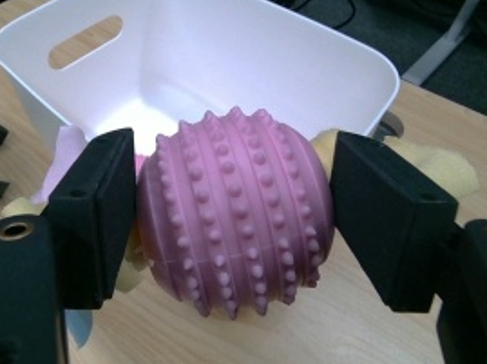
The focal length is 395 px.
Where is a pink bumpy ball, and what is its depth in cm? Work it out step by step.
Location: (236, 209)
Edge pixels: (140, 225), (329, 201)
Apparent size = √((329 − 140)² + (225 − 201)²) = 191 px
Physical size ≈ 4.7 cm
Distance = focal length × physical size ÷ apparent size = 395 × 4.7 ÷ 191 = 9.7 cm
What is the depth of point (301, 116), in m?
0.352
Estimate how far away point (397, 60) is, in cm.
151.4
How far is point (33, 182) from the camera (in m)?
0.387
